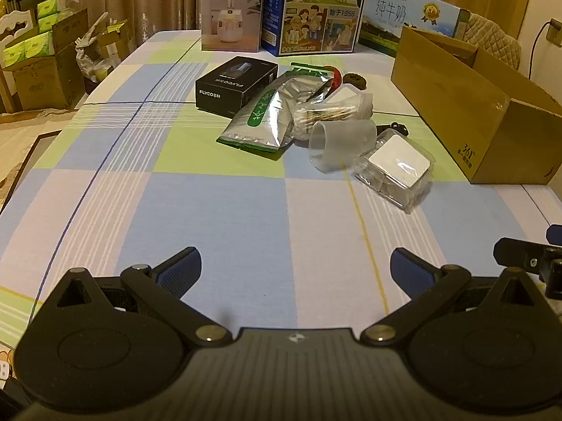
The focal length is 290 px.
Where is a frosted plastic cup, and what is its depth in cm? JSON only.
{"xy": [341, 142], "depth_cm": 30.3}
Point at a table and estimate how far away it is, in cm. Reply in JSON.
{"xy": [227, 213], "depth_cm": 25.8}
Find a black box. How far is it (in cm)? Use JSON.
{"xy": [234, 83], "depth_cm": 37.6}
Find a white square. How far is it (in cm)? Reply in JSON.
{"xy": [395, 169], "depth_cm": 28.9}
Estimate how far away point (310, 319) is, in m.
0.192
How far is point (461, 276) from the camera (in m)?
0.080
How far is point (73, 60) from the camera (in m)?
0.875
